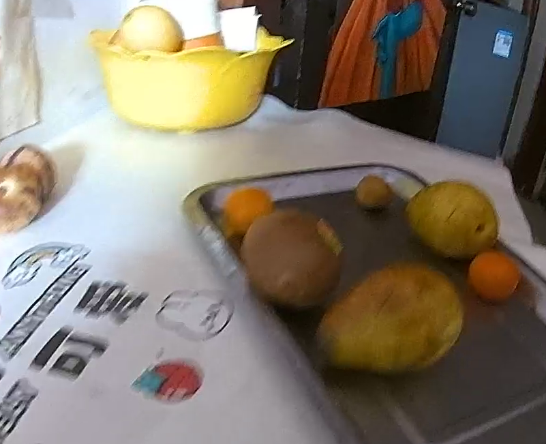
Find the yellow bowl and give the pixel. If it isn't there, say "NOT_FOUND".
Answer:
(185,84)
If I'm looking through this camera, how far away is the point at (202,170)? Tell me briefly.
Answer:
Depth: 44.7 cm.
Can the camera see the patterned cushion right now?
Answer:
no
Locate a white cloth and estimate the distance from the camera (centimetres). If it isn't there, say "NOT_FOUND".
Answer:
(253,385), 23.0 cm
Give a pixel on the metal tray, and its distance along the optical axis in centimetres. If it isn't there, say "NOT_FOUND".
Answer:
(512,405), 22.7 cm
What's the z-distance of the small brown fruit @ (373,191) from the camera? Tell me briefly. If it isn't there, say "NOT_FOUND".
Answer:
Estimated at 39.3 cm.
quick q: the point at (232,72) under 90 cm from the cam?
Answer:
yes
